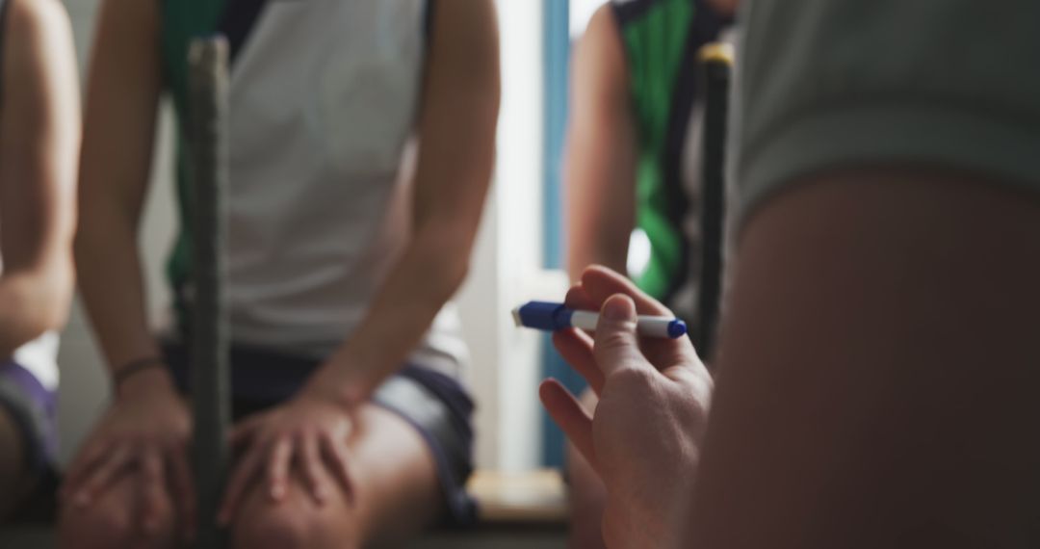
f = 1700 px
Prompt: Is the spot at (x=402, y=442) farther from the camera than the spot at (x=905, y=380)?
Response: Yes.

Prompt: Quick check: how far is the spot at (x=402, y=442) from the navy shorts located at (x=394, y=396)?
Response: Approximately 0.08 metres.

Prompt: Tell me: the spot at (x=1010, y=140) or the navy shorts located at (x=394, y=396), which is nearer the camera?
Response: Closer: the spot at (x=1010, y=140)

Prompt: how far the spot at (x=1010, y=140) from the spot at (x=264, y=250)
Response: Around 1.25 metres, point to point.

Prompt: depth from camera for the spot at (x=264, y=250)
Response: Around 2.02 metres.

